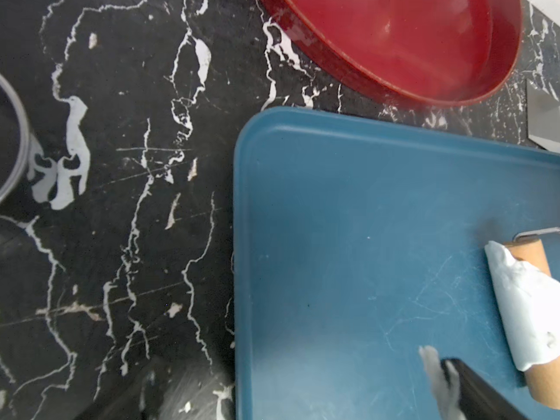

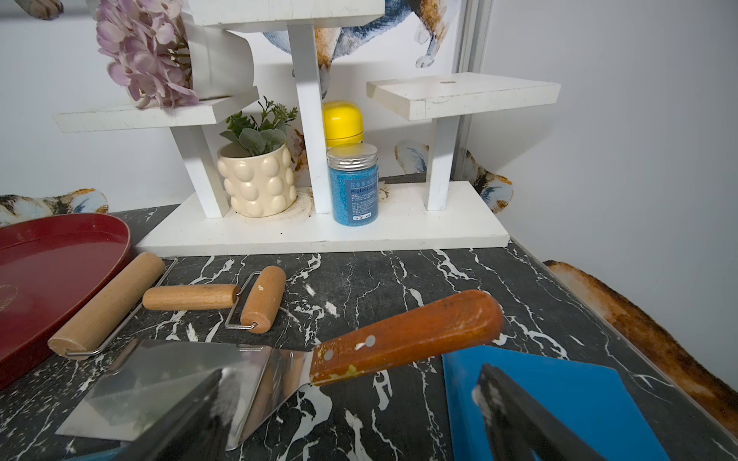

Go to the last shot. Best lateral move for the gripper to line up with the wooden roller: left.
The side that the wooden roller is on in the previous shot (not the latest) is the right.
